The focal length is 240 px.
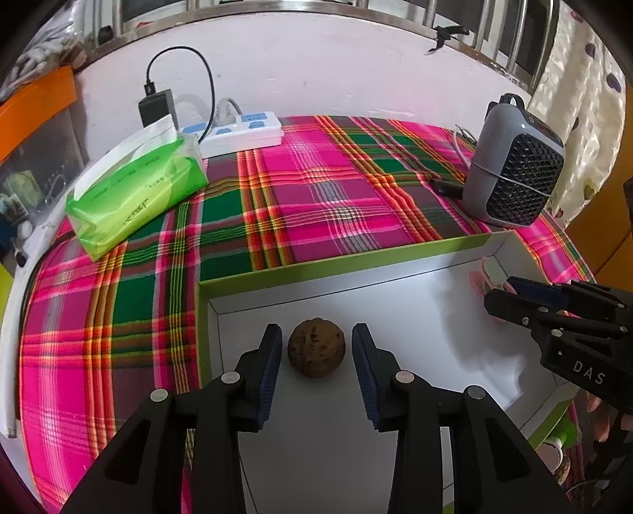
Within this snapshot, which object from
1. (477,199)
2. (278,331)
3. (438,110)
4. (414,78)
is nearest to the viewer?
(278,331)

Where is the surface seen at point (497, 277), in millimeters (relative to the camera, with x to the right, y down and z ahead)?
(133, 6, 143)

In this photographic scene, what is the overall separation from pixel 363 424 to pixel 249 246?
0.136 m

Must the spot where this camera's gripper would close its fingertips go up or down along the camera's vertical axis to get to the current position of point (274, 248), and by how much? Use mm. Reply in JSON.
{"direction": "up", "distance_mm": 49}

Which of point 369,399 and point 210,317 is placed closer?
point 369,399

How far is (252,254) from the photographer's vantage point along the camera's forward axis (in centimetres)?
16.5

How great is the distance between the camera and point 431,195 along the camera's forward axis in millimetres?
234

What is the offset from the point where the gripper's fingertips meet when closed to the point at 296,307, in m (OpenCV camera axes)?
(-0.011, -0.011, 0.014)

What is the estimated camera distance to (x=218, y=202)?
0.200 meters

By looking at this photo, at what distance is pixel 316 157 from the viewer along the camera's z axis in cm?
26.0

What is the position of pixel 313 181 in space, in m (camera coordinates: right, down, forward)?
(-0.003, -0.085, 0.227)

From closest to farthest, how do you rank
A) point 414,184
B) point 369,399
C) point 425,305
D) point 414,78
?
point 369,399
point 425,305
point 414,184
point 414,78

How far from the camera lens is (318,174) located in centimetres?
23.6

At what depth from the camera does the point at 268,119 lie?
26.8 cm

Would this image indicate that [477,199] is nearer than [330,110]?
Yes

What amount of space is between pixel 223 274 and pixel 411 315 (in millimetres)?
125

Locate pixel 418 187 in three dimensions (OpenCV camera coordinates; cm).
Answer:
(11.2, -8.9, 24.0)

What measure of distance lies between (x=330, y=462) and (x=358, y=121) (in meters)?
0.440

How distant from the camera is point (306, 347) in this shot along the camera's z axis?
0.108m

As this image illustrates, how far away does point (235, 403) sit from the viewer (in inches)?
2.70

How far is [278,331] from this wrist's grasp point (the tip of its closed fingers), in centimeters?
2.6

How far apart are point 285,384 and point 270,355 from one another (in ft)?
0.117

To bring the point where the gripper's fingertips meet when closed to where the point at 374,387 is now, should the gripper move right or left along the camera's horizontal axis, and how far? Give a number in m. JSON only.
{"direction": "right", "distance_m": 0.020}

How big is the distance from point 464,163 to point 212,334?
0.406 meters

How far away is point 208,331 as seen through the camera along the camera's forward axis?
0.368 ft

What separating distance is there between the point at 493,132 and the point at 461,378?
7.98 inches

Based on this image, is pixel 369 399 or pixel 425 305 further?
pixel 425 305
